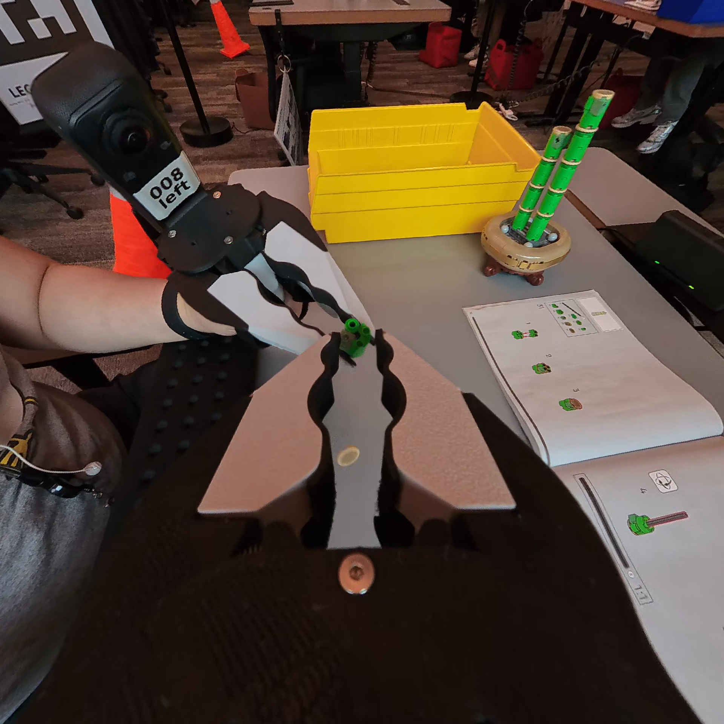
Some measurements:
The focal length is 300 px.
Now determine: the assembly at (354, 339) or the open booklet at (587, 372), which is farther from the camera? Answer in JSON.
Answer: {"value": "open booklet"}
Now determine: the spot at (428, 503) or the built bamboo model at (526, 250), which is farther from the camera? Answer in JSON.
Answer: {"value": "built bamboo model at (526, 250)"}
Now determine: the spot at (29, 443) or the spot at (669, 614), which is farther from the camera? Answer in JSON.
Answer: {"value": "spot at (29, 443)"}
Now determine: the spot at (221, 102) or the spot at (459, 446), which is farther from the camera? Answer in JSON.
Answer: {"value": "spot at (221, 102)"}
